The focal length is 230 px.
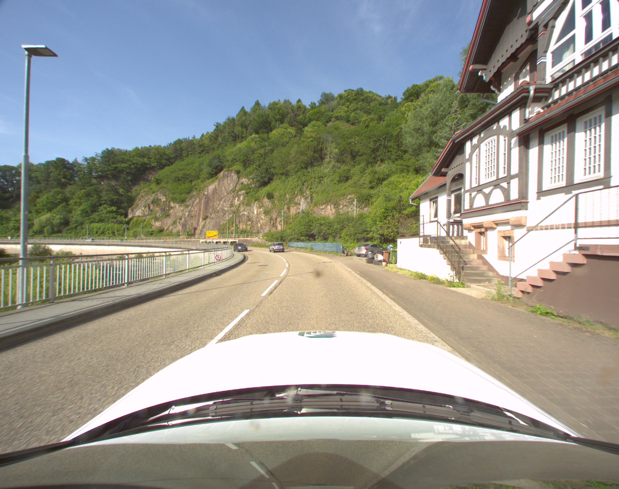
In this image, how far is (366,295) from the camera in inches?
265

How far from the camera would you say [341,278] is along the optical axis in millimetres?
10300

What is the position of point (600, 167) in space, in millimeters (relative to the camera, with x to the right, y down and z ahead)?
(5941, -1560, 4804)

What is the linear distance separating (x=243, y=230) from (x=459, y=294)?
7493 centimetres

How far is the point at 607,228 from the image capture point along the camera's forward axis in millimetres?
4672

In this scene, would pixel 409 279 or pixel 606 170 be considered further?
pixel 409 279

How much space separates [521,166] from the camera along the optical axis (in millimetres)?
6407

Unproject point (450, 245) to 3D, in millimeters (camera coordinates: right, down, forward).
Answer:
(5228, 99, 8888)

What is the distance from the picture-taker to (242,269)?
16.0m

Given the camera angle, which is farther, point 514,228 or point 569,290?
point 514,228

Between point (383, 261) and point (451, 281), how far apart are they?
9.23m

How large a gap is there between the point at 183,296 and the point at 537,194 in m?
10.7

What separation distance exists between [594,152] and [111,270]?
1347 cm

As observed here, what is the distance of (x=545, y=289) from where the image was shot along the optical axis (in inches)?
191

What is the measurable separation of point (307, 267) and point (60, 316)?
1118 centimetres

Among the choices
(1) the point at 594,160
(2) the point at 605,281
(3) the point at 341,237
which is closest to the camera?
(2) the point at 605,281

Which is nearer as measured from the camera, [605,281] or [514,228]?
[605,281]

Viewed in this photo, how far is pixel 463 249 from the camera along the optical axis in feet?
28.5

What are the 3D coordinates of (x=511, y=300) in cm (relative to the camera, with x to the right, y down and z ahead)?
(442, 126, 518)

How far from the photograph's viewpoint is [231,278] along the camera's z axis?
11575 millimetres

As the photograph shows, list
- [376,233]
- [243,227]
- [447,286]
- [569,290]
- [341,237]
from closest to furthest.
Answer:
[569,290] → [447,286] → [376,233] → [341,237] → [243,227]

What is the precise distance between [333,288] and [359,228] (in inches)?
1051

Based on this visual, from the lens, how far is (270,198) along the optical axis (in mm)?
70940
